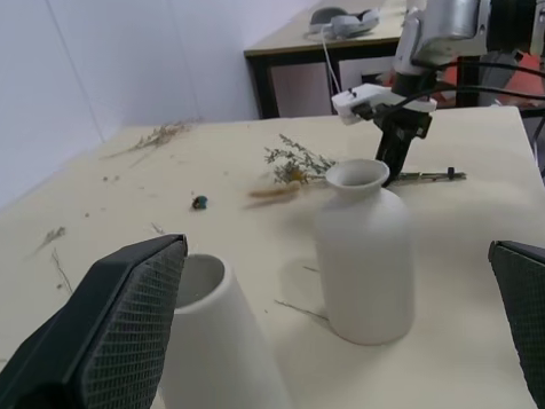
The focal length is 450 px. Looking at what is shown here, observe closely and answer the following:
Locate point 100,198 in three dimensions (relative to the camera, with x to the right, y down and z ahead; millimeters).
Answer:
(-246, -8, 669)

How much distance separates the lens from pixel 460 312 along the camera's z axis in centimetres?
33.8

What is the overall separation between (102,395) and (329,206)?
253 millimetres

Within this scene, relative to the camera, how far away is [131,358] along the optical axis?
7.2cm

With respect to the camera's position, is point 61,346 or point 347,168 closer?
point 61,346

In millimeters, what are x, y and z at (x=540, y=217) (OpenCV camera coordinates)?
(264, 12, 423)

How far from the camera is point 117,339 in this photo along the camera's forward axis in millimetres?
68

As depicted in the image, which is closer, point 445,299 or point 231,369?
point 231,369

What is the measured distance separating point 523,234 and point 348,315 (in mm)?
208

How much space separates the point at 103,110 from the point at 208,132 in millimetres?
214

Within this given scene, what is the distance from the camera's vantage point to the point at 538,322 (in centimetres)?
7.9

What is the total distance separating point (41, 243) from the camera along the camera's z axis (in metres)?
0.575

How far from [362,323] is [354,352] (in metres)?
0.024

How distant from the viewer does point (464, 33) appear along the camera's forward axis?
0.389 meters

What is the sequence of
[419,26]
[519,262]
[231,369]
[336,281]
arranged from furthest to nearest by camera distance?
[419,26] > [336,281] > [231,369] > [519,262]

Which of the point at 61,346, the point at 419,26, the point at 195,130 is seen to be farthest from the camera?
the point at 195,130

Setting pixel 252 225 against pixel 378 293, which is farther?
pixel 252 225

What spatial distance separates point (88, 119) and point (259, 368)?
73.4cm

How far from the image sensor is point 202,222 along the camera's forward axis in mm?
544

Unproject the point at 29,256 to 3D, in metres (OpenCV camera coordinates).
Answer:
(-0.286, 0.061, 0.551)

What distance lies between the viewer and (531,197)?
0.453m

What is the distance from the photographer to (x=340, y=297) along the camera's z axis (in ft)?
1.038

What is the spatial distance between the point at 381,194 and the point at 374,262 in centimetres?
4.6
